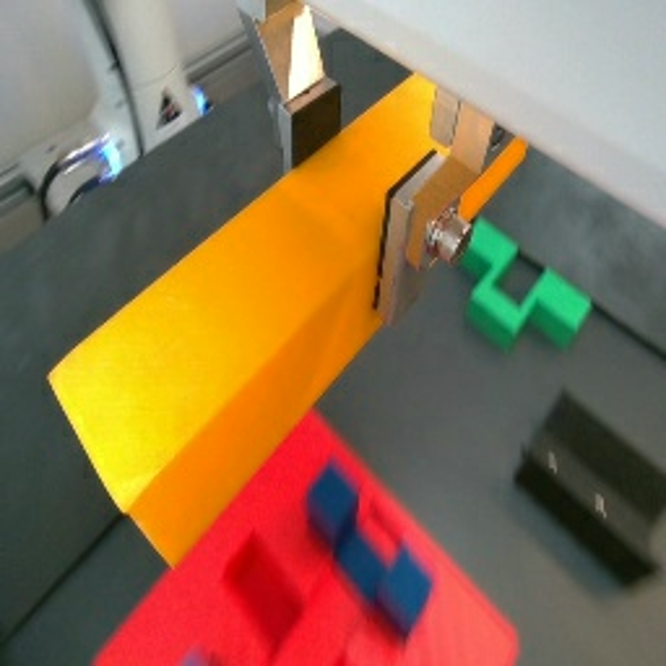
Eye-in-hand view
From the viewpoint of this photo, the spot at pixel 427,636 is 31 centimeters away.
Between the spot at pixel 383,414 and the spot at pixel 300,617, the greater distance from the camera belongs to the spot at pixel 383,414.
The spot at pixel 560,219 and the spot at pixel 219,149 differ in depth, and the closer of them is the spot at pixel 219,149.
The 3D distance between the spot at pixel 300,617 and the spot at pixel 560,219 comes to 49 centimeters.
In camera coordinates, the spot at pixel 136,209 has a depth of 40 centimeters.
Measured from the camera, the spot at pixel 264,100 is 47 centimeters away.
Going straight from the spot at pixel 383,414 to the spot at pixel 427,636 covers 18 centimeters.
